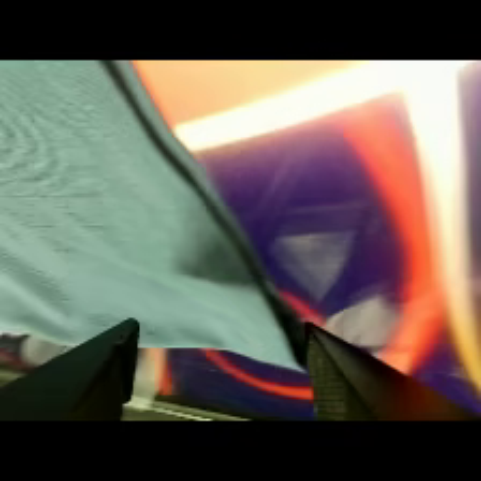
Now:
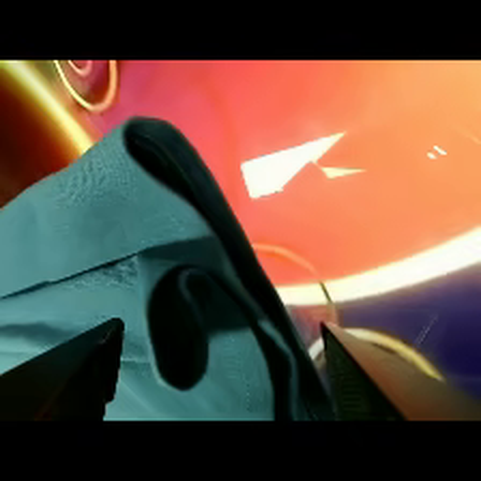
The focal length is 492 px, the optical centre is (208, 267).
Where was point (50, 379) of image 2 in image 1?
on the gripper
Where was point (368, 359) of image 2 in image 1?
on the gripper
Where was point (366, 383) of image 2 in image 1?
on the gripper
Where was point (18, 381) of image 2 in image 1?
on the gripper
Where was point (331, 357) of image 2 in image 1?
on the gripper
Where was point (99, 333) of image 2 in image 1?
on the gripper
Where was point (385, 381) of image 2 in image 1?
on the gripper
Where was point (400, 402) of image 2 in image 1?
on the gripper
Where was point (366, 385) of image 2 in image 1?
on the gripper
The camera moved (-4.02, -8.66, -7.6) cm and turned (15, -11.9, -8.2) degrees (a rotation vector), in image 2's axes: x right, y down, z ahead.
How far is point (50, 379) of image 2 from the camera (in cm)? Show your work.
Match in image 1: it moves with the camera, so can't triangulate
Depth: about 11.8 cm
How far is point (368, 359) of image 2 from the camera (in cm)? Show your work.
Match in image 1: it moves with the camera, so can't triangulate
Depth: about 13.2 cm
